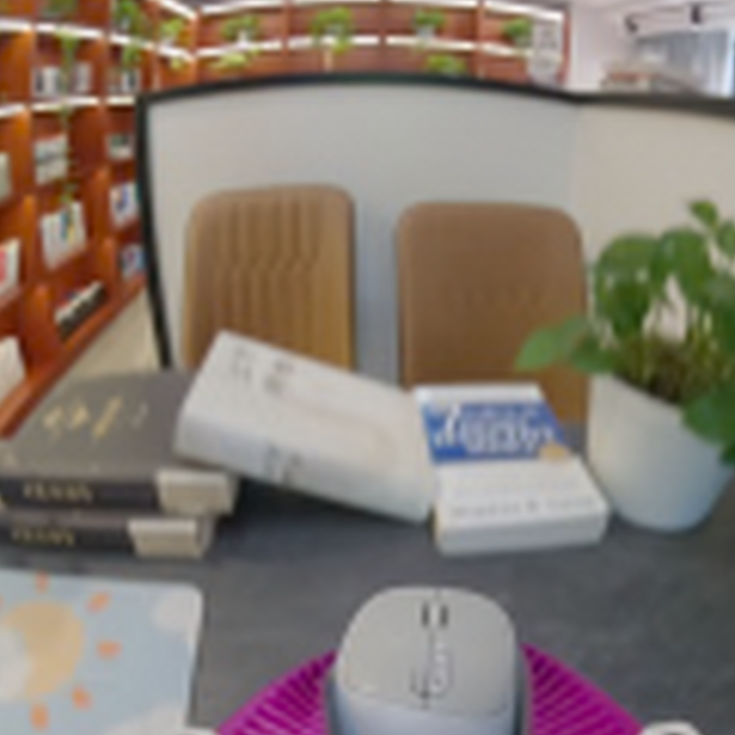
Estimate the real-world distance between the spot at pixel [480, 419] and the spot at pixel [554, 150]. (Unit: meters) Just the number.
1.05
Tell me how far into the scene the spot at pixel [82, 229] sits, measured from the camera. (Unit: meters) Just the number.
2.70
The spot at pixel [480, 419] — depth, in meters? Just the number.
0.52
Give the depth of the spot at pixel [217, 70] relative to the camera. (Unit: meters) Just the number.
3.91
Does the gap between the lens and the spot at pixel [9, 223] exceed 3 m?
Nope.
